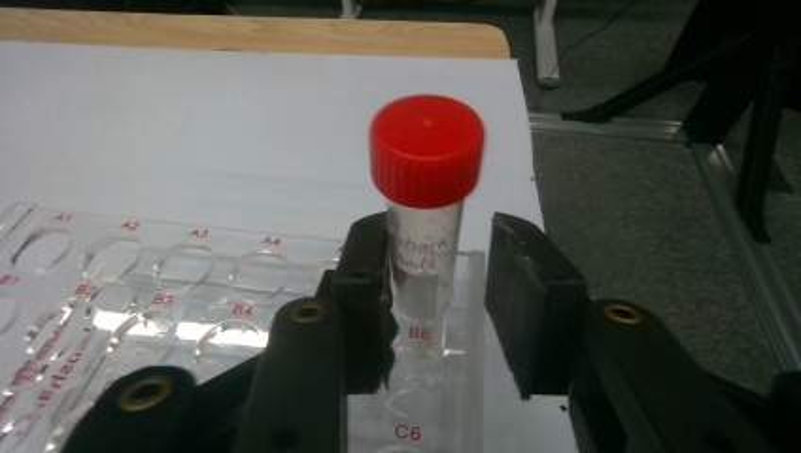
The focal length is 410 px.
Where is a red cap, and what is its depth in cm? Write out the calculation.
Position in the image: (426, 129)
Endpoints: (371, 151), (480, 151)
Size in the image = 480 − 371 = 109 px
Actual size ≈ 1.9 cm
Depth = focal length × actual size ÷ size in the image = 410 × 1.9 ÷ 109 = 7.1 cm
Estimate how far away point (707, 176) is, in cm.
106.0
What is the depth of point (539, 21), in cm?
151.0
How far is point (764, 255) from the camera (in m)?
0.911
